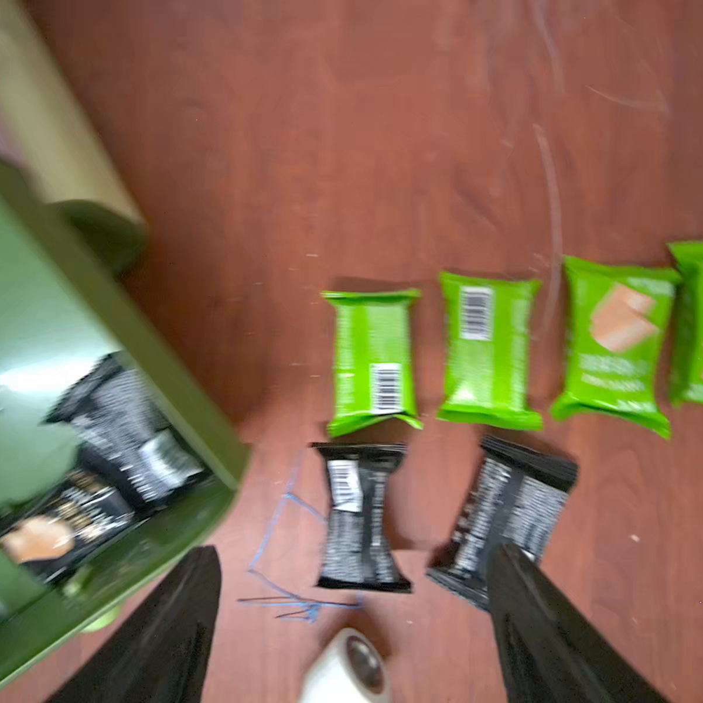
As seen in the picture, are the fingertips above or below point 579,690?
Above.

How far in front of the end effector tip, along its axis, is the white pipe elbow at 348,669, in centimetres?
4.6 cm.

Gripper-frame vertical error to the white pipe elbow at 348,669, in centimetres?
13.5 cm down.

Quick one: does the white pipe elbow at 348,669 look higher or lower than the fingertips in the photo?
Lower.

